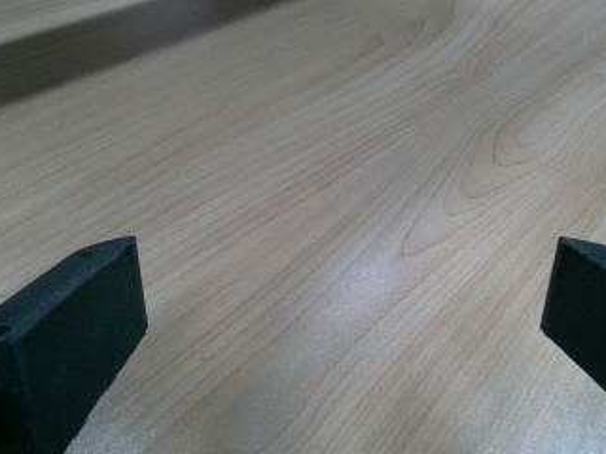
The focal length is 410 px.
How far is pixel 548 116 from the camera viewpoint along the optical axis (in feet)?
0.79

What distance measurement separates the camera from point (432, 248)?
0.17m

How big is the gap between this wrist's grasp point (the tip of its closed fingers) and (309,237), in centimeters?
6.0

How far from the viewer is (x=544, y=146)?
0.22 m

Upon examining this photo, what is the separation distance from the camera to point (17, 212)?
7.00 inches

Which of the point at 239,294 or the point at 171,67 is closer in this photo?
the point at 239,294

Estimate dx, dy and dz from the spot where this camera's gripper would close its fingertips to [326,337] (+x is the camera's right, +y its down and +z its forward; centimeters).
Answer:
(-0.1, 3.1, 2.8)

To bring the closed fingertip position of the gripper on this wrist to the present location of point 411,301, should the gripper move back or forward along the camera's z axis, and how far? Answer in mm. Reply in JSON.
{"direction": "forward", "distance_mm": 39}

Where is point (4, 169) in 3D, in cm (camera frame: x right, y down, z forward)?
(-14.4, -2.8, 19.7)

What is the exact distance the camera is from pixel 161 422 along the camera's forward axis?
12.1cm

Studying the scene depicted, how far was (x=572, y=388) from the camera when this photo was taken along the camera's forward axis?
0.13 metres

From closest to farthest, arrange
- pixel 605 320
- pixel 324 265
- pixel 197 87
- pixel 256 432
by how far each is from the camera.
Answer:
pixel 605 320 < pixel 256 432 < pixel 324 265 < pixel 197 87

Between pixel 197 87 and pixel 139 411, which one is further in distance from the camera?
pixel 197 87

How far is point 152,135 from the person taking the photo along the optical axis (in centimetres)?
21.9

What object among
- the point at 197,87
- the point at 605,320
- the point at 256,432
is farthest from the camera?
the point at 197,87

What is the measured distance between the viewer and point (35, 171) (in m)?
0.20

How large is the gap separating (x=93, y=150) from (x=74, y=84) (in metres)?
0.08

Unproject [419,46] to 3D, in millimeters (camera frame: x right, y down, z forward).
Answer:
(86, -133, 302)

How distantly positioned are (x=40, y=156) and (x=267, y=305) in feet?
0.48

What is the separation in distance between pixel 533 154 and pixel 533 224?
0.178ft

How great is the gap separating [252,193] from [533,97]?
19.1 cm

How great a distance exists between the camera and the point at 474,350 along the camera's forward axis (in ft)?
0.46

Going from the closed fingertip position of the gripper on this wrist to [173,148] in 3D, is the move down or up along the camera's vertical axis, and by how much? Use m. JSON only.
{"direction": "up", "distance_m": 0.048}

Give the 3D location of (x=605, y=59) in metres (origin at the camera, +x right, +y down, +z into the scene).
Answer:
(0.216, -0.120, 0.292)

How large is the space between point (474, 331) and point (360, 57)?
8.35 inches

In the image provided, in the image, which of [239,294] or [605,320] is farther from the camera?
[239,294]

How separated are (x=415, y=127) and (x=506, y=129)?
0.05m
